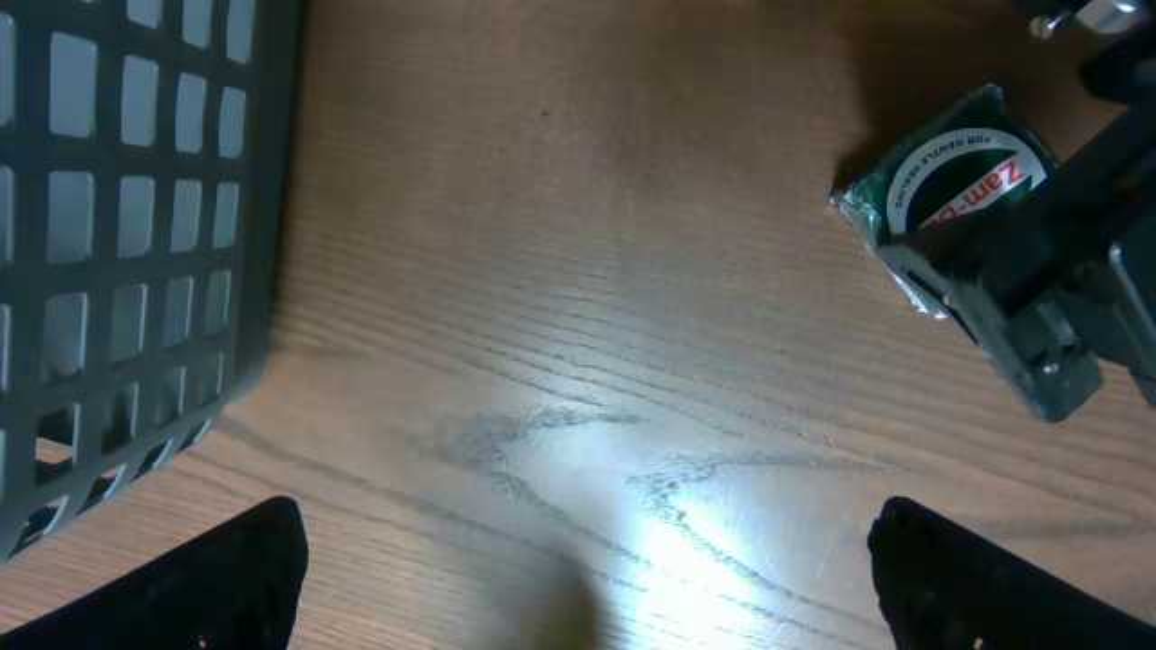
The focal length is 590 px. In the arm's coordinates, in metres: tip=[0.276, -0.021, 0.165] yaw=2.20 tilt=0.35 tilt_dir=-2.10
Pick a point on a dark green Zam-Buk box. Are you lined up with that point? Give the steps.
Dark green Zam-Buk box: at (972, 161)
Where the gripper would land: (636, 345)
Error right in the image ≈ 0.123 m
Error up in the image ≈ 0.077 m
Image right, in the arm's axes = (cos(yaw), sin(yaw)) = (cos(2.20), sin(2.20)) = (-0.589, 0.808)
Image up, in the arm's axes = (-sin(yaw), cos(yaw)) = (-0.808, -0.589)
Move = error right · image right + error up · image up = 0.123 · (-0.589, 0.808) + 0.077 · (-0.808, -0.589) = (-0.135, 0.054) m
Goal = tip + move = (0.276, -0.021) + (-0.135, 0.054) = (0.141, 0.033) m
Distance to move = √((-0.135)² + 0.054²) = 0.145 m
Lined up (within 0.02 m)? 0.145 ≥ 0.02, so no
